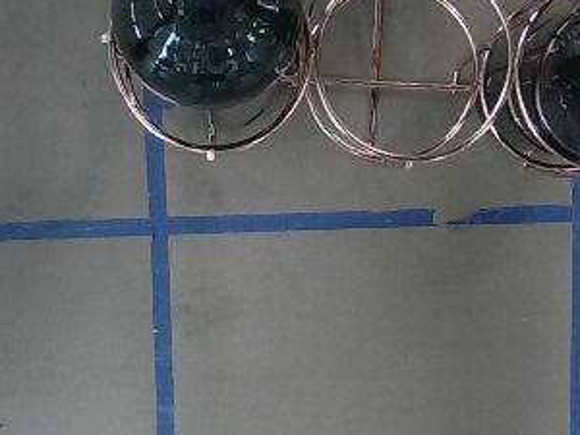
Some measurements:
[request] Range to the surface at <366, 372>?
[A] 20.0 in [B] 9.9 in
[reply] [A] 20.0 in
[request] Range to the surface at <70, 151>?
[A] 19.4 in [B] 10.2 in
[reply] [A] 19.4 in
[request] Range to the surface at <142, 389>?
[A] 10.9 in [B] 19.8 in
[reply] [B] 19.8 in
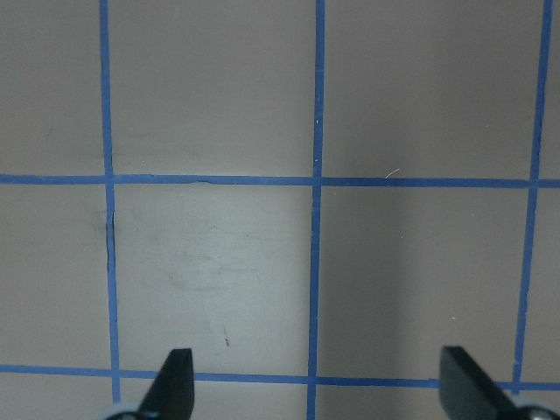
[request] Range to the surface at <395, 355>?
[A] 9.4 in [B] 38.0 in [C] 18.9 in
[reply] [C] 18.9 in
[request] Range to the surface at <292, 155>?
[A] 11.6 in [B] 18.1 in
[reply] [B] 18.1 in
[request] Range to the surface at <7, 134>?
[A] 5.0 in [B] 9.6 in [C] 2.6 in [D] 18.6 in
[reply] [D] 18.6 in
